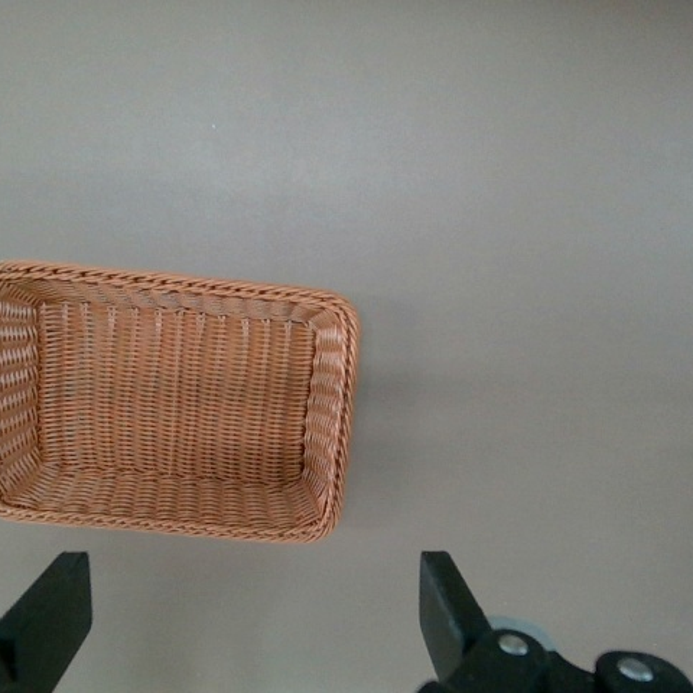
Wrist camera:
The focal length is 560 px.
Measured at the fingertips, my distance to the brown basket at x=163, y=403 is 0.42 meters.
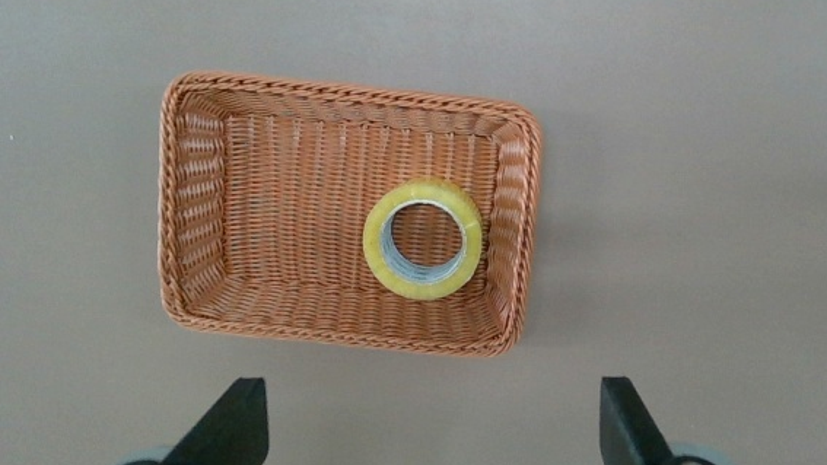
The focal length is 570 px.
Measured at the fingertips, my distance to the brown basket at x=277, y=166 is 0.45 meters.
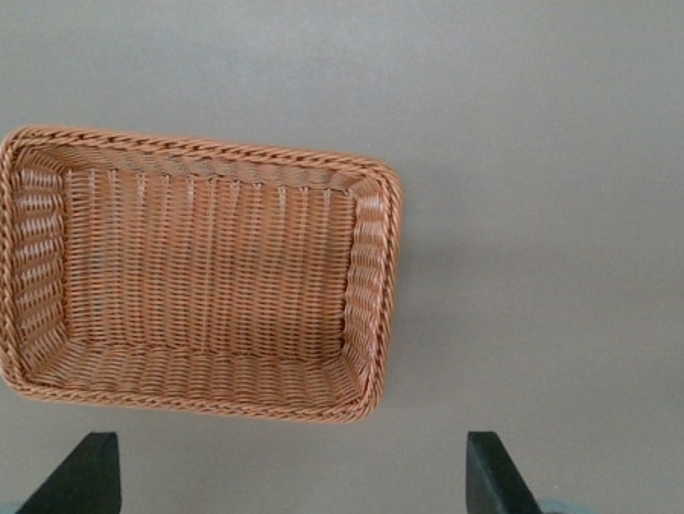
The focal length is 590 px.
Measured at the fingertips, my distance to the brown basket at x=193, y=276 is 0.42 meters.
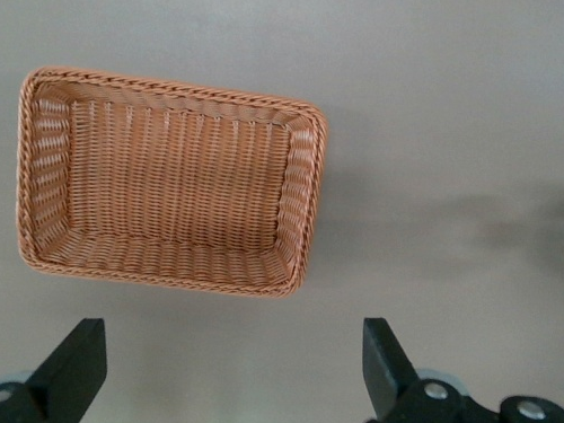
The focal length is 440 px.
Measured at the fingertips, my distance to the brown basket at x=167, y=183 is 0.41 meters.
